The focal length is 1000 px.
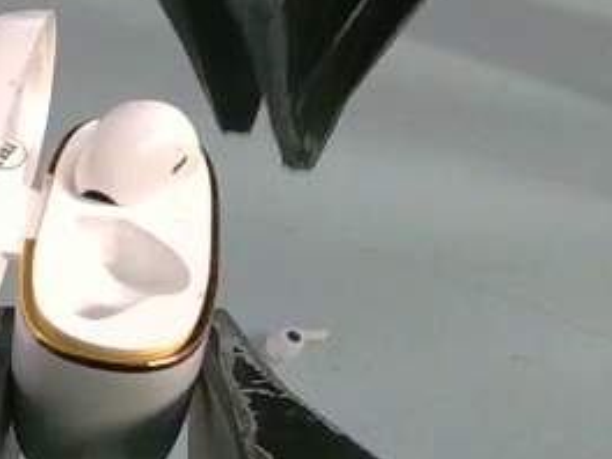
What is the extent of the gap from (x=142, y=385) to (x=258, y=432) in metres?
0.02

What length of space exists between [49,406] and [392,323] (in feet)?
1.23

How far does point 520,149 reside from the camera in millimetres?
558

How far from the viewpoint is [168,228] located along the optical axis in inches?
4.79

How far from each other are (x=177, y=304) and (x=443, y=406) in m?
0.36

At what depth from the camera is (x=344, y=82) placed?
13.14 inches

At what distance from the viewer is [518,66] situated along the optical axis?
0.60 m

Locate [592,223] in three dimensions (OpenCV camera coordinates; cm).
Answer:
(13.9, -0.3, 53.0)

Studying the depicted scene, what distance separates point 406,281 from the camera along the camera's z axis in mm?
495

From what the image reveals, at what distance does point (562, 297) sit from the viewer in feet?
1.64

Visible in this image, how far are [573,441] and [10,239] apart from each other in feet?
1.25

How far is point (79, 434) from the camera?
0.366ft

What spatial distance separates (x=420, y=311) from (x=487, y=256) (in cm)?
4.9

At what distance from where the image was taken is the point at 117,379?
10.6 centimetres

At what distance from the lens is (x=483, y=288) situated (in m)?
0.50

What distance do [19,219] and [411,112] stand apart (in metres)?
0.47

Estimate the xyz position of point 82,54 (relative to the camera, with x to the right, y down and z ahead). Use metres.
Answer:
(-0.133, -0.103, 0.575)

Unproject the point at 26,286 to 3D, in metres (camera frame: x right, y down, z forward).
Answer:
(-0.031, 0.006, 0.108)
